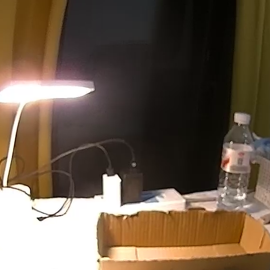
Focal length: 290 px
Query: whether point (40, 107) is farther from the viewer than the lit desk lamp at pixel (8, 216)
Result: Yes
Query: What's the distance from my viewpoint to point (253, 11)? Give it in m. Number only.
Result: 1.057
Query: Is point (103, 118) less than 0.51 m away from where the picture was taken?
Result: No
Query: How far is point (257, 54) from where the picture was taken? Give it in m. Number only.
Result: 1.099
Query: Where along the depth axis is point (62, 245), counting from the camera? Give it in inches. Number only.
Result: 18.4
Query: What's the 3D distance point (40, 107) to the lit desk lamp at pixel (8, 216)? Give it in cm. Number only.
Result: 28.9
